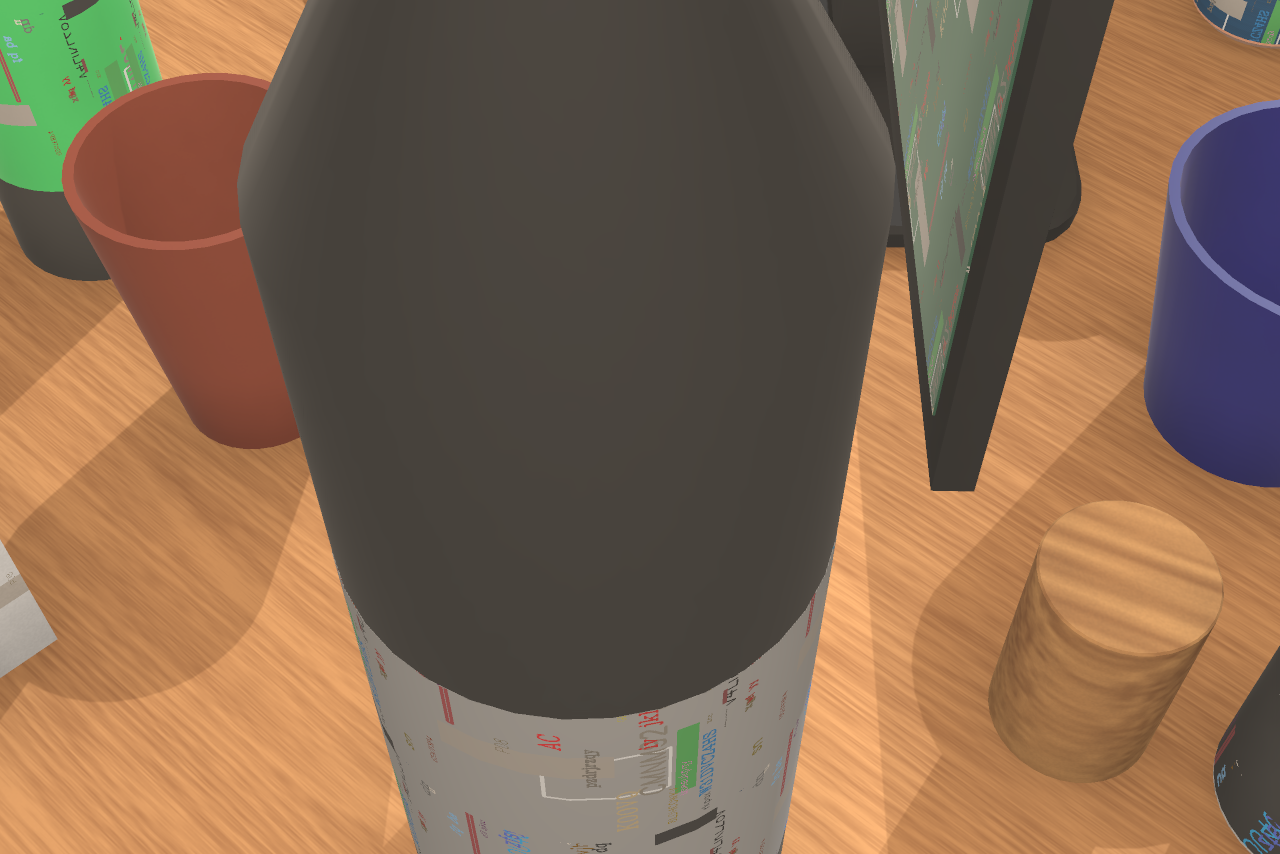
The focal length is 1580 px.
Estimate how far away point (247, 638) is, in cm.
43.4
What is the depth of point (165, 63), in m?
0.58
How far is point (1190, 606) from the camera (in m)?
0.36
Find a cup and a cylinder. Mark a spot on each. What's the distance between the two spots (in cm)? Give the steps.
Cup: at (192, 288), depth ~ 40.6 cm
Cylinder: at (1102, 639), depth ~ 35.7 cm
Difference in the image plane ~ 23.5 cm
Depth difference = 40.6 - 35.7 = 4.9 cm
Distance = sqrt(difference in the image plane**2 + depth difference**2) = sqrt(23.5**2 + 4.9**2) = 24.0 cm
